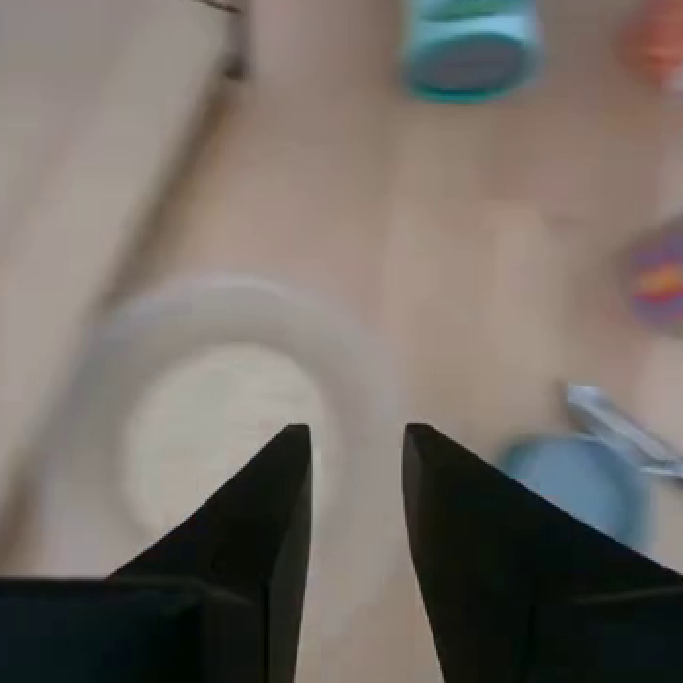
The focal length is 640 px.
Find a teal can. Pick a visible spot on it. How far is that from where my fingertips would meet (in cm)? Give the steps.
Where the fingertips would meet: pixel (354, 448), depth ≈ 11.0 cm
Teal can: pixel (470, 16), depth ≈ 28.0 cm
Ahead = object depth - fingertip depth = 28.0 - 11.0 = 17.0 cm
Right of the fingertips ≈ 6.8 cm
Down from the fingertips ≈ -16.2 cm
Straight-line distance = √(ahead² + right² + down²) = √(17.0² + 6.8² + (-16.2)²) = 24.4 cm
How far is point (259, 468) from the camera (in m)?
0.09
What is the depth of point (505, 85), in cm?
32.4
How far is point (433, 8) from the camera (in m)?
0.29
